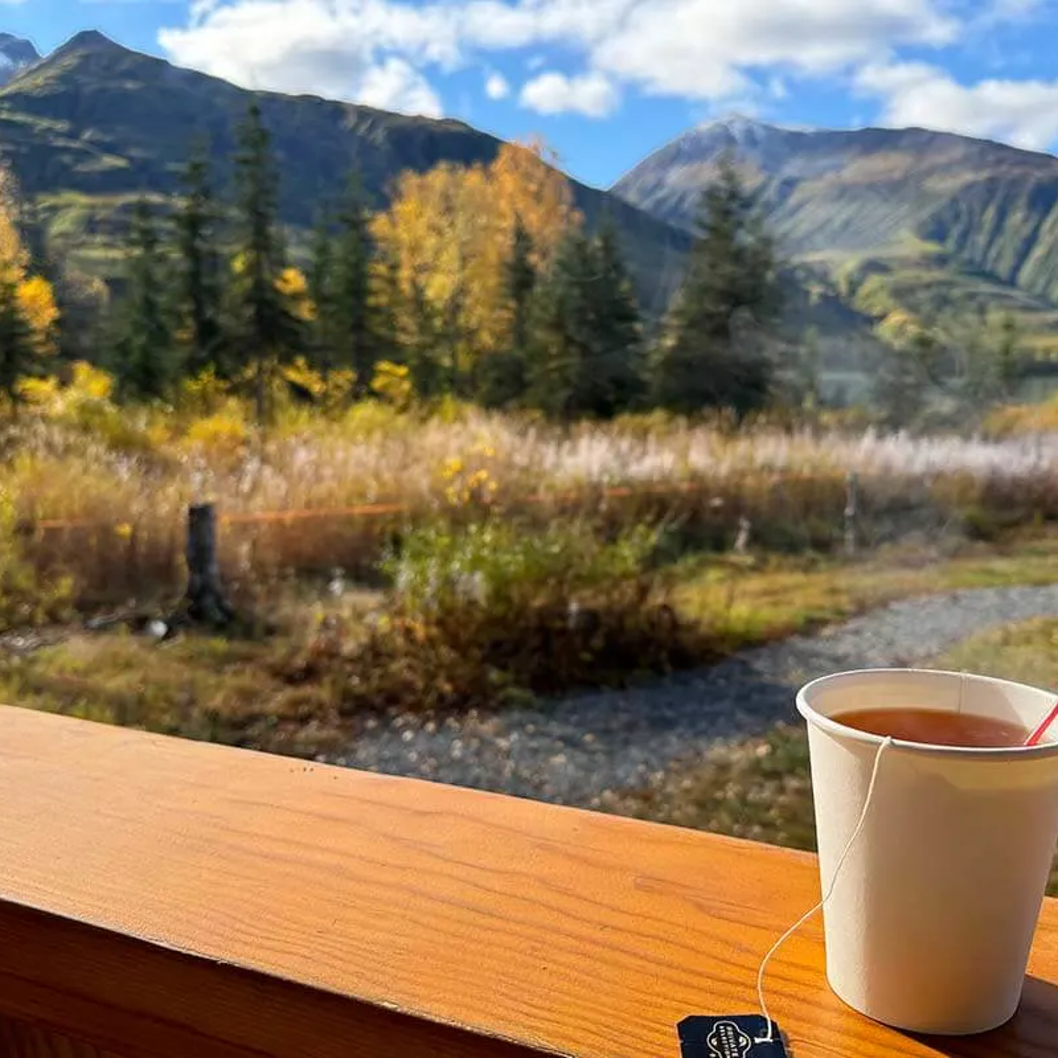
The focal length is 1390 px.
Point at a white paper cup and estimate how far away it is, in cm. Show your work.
Position in the image: (935, 848)
Edges: (933, 1032), (939, 673)
Size in pixels = sqrt((939 - 933)^2 + (1032 - 673)^2) = 359 px
Physical size ≈ 9.6 cm
Depth = focal length * physical size / size in pixels = 1390 * 9.6 / 359 = 37.2 cm
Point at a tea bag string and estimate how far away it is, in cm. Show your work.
Position in the image: (823, 901)
Edges: (757, 1041), (893, 739)
Size in pixels = sqrt((893 - 757)^2 + (1041 - 739)^2) = 331 px
Physical size ≈ 8.9 cm
Depth = focal length * physical size / size in pixels = 1390 * 8.9 / 331 = 37.4 cm
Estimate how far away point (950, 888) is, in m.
0.37
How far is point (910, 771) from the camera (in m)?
0.36
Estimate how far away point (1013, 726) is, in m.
0.39
